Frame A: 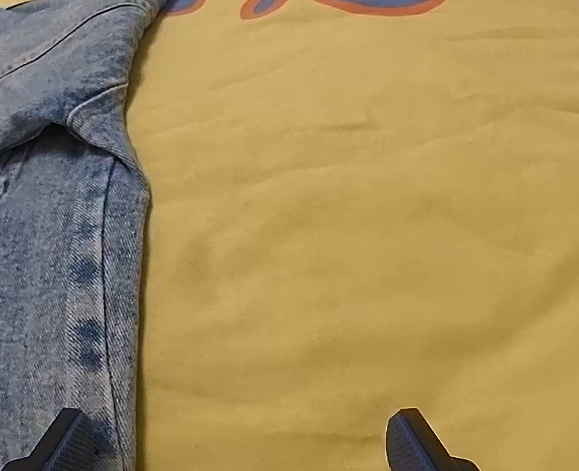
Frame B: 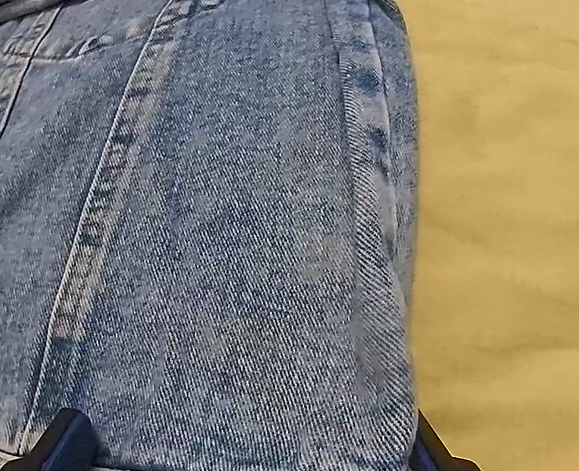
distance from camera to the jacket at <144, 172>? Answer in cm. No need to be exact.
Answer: Around 14 cm
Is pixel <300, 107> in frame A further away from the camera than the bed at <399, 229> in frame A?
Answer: Yes
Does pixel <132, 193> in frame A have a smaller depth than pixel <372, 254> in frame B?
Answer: No
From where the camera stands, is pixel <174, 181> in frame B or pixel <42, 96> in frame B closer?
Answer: Pixel <174, 181> in frame B
